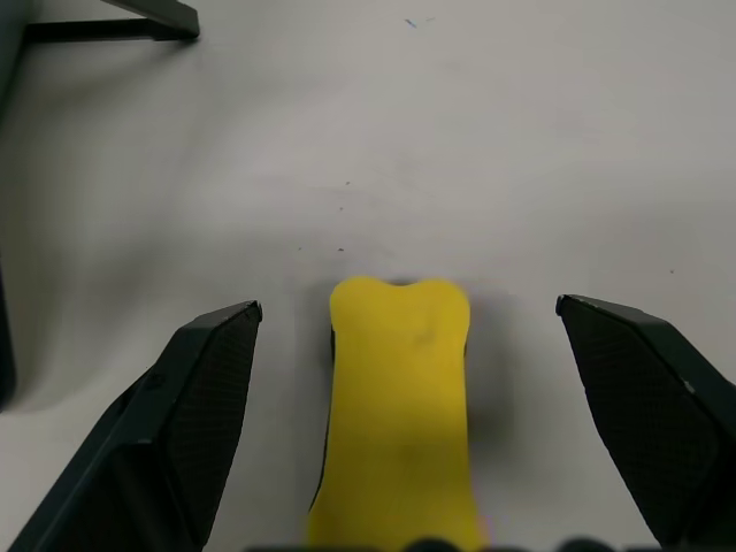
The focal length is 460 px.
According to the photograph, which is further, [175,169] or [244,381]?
[175,169]

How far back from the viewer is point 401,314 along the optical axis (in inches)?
4.27

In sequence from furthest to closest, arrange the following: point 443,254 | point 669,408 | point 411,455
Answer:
point 443,254 > point 411,455 > point 669,408

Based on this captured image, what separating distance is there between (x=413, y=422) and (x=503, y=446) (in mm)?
25

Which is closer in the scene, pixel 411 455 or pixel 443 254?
pixel 411 455

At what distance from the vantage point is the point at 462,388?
100 millimetres

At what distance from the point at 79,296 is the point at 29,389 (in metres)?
0.026

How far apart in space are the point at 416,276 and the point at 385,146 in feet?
0.151

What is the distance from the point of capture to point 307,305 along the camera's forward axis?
0.405 ft

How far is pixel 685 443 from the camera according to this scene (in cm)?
6.5

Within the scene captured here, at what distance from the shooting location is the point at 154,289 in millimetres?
123

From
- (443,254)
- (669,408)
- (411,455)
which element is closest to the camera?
(669,408)

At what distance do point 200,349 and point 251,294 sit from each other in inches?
2.01

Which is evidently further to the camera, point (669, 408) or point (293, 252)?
point (293, 252)

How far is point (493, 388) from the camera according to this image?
0.365 feet

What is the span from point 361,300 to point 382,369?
18 mm

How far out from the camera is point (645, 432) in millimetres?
73

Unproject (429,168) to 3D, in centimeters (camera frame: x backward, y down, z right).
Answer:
(-14.2, -3.4, 2.1)

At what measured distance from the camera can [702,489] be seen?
62mm

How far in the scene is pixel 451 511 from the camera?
3.44 inches

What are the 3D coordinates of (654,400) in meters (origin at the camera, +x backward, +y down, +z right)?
(-0.071, 0.020, 0.046)

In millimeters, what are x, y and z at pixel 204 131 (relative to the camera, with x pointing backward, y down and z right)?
(-146, -47, -51)
